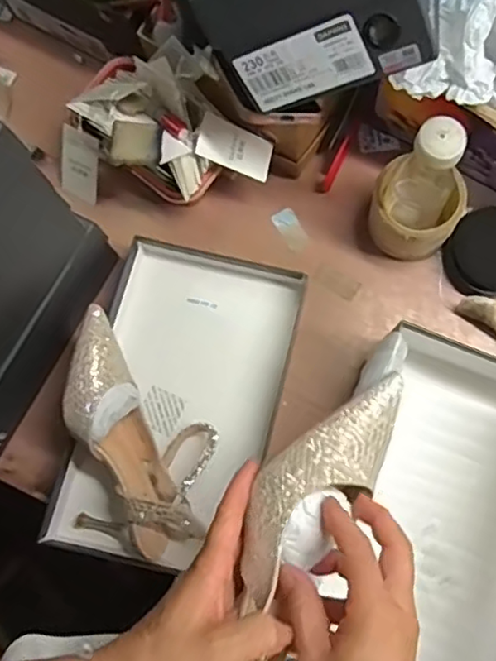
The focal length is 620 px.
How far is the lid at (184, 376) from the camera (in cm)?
61.5
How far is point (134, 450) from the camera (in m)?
0.535
